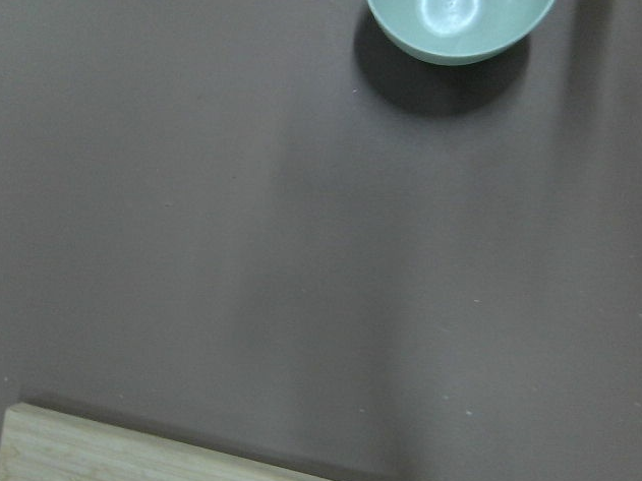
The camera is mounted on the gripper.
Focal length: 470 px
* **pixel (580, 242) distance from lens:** 0.346 meters
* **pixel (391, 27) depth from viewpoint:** 0.340 meters
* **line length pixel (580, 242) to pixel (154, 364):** 0.346 meters
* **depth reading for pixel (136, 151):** 0.402 meters
